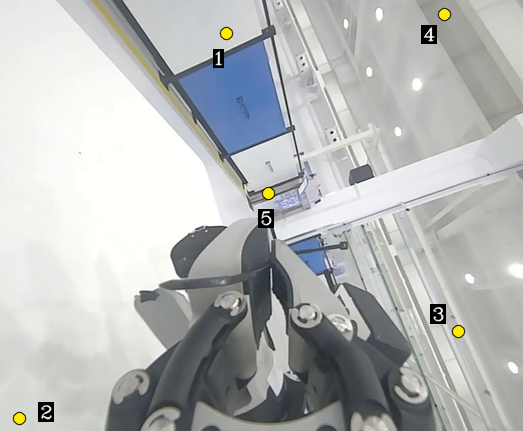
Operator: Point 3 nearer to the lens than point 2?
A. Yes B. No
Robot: B.
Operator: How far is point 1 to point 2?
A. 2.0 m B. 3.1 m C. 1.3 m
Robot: A.
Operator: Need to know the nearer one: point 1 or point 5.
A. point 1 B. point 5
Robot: A.
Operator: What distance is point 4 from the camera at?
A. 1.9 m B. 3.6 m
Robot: B.
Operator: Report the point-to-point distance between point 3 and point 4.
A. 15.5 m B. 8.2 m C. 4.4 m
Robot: C.
